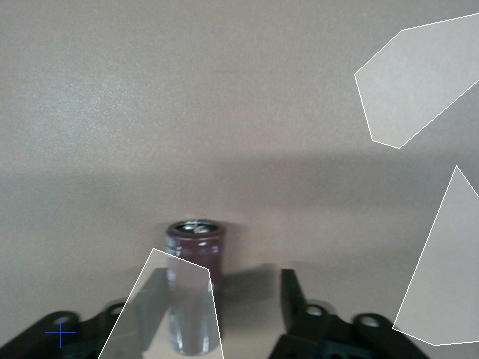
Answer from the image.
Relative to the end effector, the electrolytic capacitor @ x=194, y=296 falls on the left.
